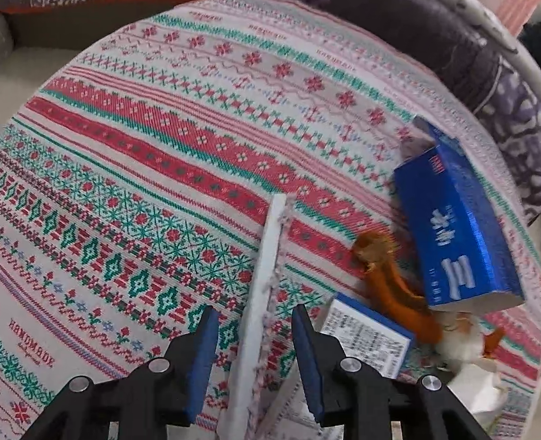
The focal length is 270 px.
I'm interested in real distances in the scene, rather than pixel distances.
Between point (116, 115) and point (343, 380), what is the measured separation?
202 mm

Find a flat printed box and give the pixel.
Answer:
(354, 353)

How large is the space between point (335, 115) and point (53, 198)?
207mm

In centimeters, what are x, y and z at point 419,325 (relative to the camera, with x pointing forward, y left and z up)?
(13.1, -8.6, -5.8)

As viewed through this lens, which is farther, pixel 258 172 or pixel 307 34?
pixel 307 34

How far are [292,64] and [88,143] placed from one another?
0.174 metres

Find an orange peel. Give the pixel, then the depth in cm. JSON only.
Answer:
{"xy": [389, 282], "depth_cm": 13.7}

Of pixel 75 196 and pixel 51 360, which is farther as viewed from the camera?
pixel 75 196

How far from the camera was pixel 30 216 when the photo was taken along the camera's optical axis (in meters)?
0.123

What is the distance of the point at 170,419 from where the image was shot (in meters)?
0.056

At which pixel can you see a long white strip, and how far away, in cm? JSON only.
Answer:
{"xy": [261, 308], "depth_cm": 11.9}

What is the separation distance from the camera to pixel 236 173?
162mm

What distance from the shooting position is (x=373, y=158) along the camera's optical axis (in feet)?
0.624

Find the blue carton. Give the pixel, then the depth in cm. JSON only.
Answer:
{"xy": [460, 229], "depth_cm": 12.9}

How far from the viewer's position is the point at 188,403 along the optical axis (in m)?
0.059

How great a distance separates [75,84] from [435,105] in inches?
14.10

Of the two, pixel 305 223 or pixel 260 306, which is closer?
pixel 260 306

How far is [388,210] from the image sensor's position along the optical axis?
17.6 cm

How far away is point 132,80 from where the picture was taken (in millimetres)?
178

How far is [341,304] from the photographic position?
0.127m

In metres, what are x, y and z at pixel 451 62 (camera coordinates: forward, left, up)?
(0.283, -0.265, 0.236)
